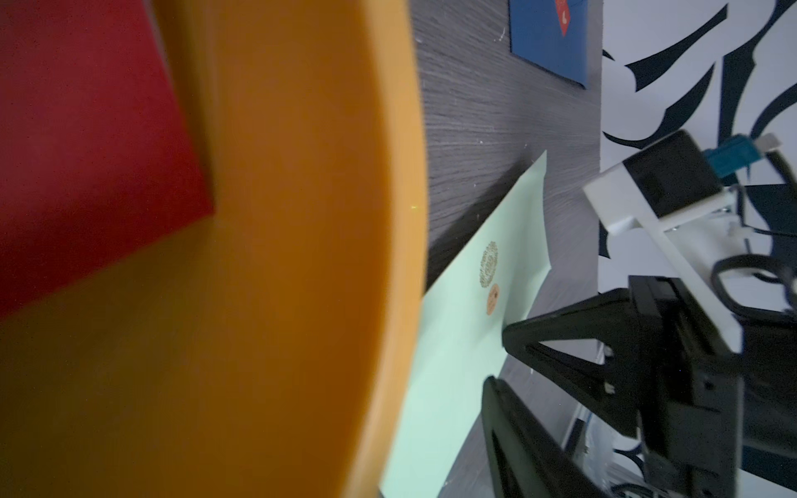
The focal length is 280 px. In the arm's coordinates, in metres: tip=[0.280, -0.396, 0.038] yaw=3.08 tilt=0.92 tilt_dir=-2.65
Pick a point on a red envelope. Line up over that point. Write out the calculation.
Red envelope: at (103, 182)
Where the gripper would land: (365, 377)
Error right in the image ≈ -0.068 m
Error up in the image ≈ 0.063 m
Image right, in the arm's axes = (cos(yaw), sin(yaw)) = (cos(3.08), sin(3.08)) = (-0.998, 0.062)
Image up, in the arm's axes = (-sin(yaw), cos(yaw)) = (-0.062, -0.998)
Move = error right × image right + error up × image up = -0.068 × (-0.998, 0.062) + 0.063 × (-0.062, -0.998) = (0.064, -0.067) m
Target = tip + move = (0.280, -0.396) + (0.064, -0.067) = (0.344, -0.463) m
Length of the move = √(0.064² + (-0.067)²) = 0.093 m
Lined up before the move (within 0.02 m)? 0.093 ≥ 0.02, so no
